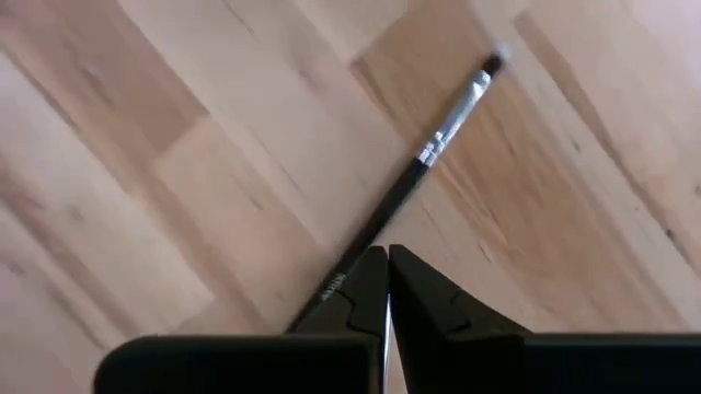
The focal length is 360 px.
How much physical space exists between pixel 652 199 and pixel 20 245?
0.220 m

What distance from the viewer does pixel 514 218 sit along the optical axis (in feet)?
0.361

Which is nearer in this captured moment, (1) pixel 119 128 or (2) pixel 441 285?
(2) pixel 441 285

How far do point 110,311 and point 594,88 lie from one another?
183mm

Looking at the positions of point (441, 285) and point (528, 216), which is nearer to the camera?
point (441, 285)

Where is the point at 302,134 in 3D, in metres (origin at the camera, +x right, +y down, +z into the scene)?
(-0.017, -0.020, 0.113)

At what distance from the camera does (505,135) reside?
0.347 ft

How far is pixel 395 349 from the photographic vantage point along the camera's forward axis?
12.5cm

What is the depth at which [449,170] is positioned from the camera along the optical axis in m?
0.110

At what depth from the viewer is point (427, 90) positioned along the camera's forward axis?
0.348ft

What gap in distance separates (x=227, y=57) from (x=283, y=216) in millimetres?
54

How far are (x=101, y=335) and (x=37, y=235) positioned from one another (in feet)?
0.148

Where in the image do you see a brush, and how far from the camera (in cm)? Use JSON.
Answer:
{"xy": [422, 164], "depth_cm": 11.0}

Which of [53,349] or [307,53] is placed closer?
[307,53]

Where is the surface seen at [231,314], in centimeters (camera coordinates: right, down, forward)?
(-4.5, 4.3, 12.9)

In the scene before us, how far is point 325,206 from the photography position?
0.383 feet

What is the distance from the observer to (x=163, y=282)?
130 mm

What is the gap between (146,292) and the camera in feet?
0.432
